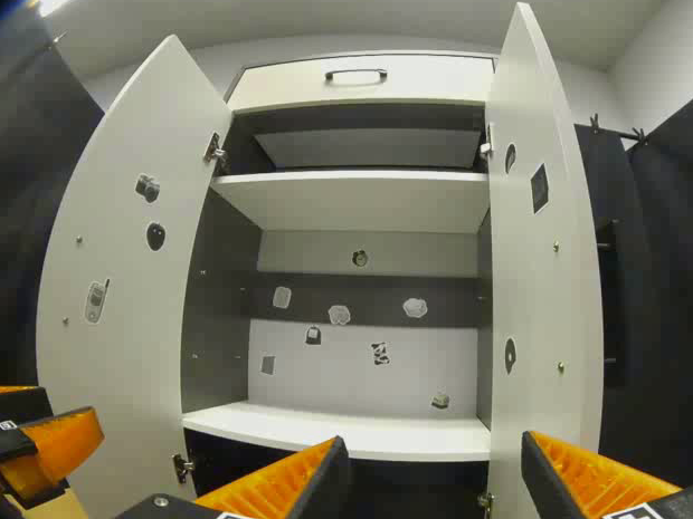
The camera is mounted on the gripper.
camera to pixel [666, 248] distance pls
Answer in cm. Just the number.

68.1

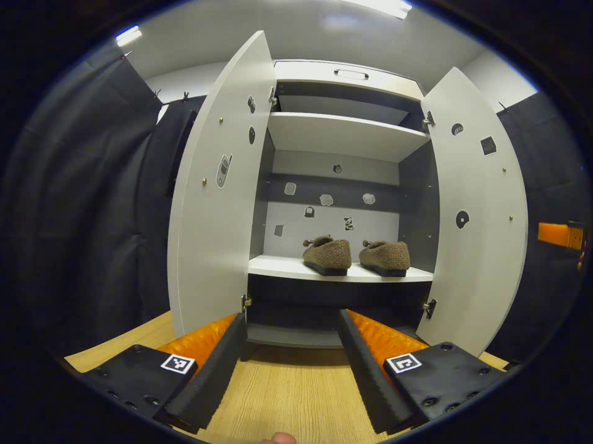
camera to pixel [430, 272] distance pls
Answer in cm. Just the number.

47.0

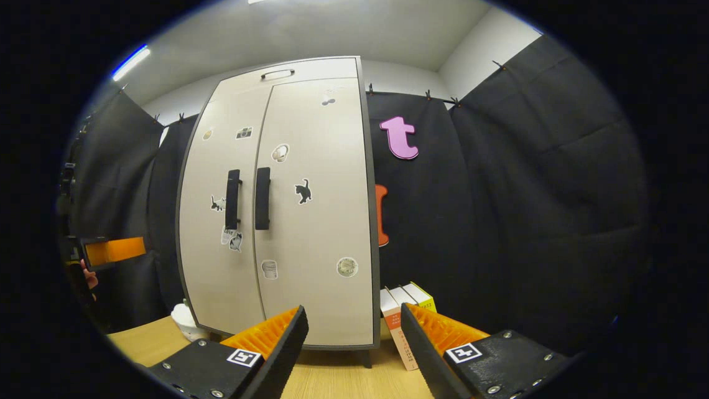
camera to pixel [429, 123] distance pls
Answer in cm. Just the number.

95.8

